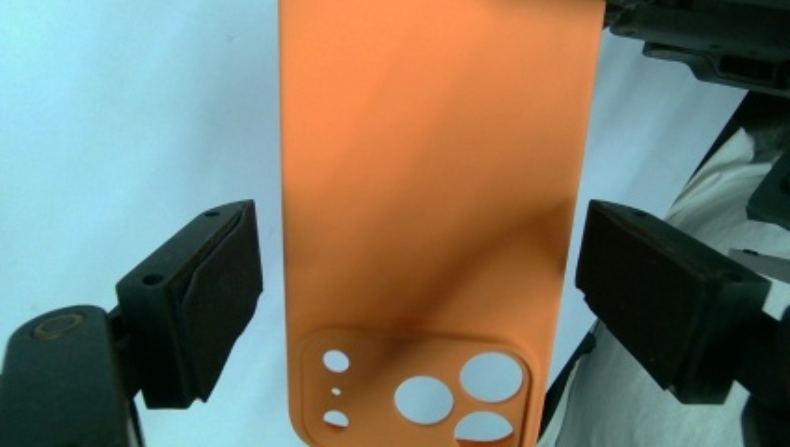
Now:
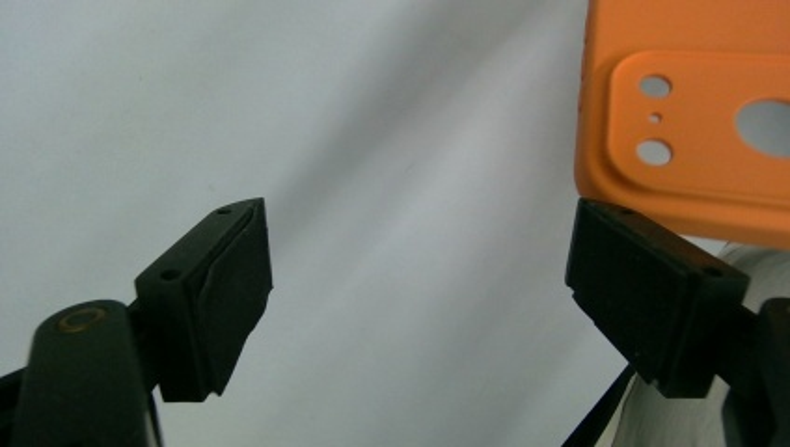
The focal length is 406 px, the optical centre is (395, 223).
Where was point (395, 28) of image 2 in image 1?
[214, 71]
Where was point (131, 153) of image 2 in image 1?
out of view
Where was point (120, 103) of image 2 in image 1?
out of view
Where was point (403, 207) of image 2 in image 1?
[272, 279]
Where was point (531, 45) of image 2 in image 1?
hidden
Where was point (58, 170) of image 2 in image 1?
out of view
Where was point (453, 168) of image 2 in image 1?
hidden
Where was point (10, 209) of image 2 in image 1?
out of view
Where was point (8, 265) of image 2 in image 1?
out of view
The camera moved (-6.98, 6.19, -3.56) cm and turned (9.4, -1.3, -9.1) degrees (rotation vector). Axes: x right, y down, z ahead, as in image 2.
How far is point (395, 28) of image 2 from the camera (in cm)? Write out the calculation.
Match in image 1: (214, 71)
Lens distortion: small
Without the rotation = (214, 71) rotated by (-9.4, 1.3, 9.1) degrees = (253, 120)
Disparity in x = 253 - 395 = -142 px
Pixels from centre = 253 - 395 = -142 px
Depth = (focal length · move right - pixels from centre · move ahead) / disparity = (406 · (-6.98) - (-142) · (-3.56)) / (-142) = (-2833.88 - 505.52) / (-142) = -3339.4 / (-142) = 23.5 cm
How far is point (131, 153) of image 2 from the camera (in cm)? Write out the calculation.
Match in image 1: out of view, so can't triangulate
Estimated depth ≈ 21.0 cm
